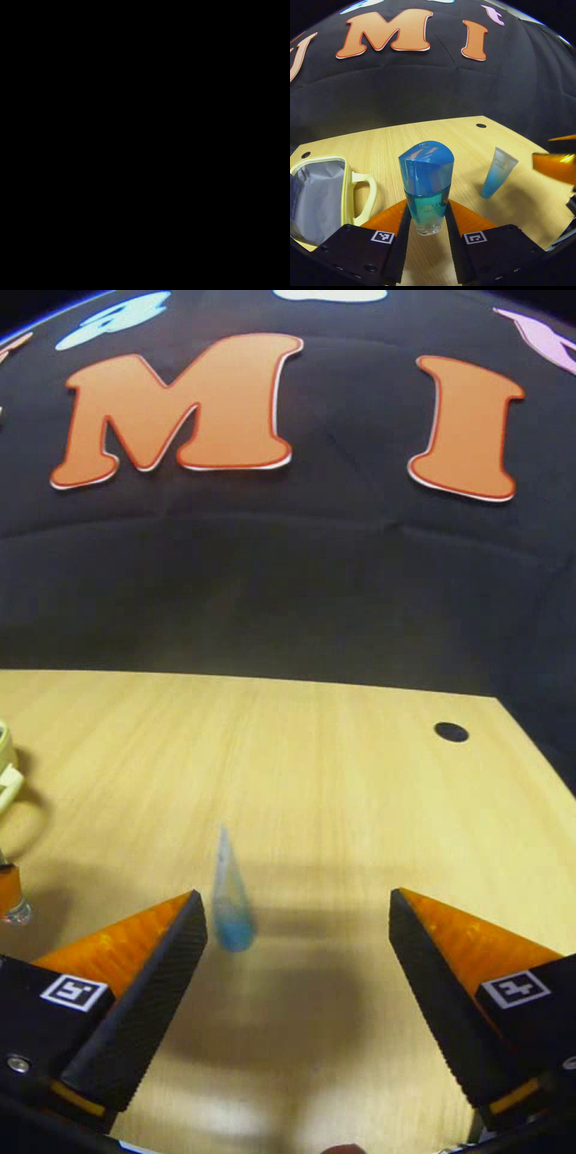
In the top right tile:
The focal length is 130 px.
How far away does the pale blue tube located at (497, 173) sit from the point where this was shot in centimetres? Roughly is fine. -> 19 cm
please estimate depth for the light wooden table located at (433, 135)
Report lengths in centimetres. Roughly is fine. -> 53 cm
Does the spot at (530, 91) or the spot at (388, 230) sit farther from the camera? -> the spot at (530, 91)
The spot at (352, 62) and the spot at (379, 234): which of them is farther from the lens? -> the spot at (352, 62)
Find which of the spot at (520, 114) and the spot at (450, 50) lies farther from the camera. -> the spot at (520, 114)
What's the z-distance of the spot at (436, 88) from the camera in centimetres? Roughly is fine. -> 55 cm
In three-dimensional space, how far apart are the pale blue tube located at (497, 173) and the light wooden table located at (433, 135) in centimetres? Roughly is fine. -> 37 cm
